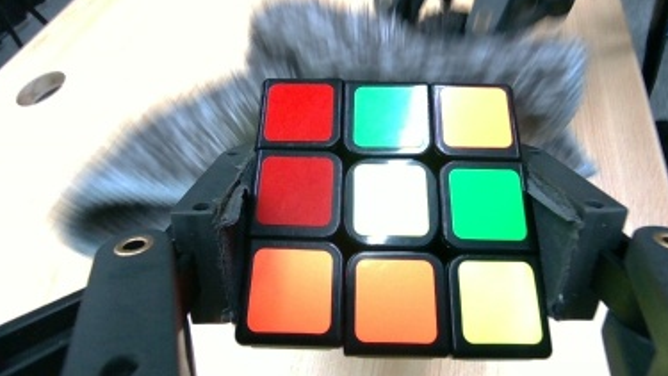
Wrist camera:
If I'm looking through this camera, how far away is the puzzle cube? 3.5 inches.
Do you know how wide the puzzle cube is? 2.5 inches.
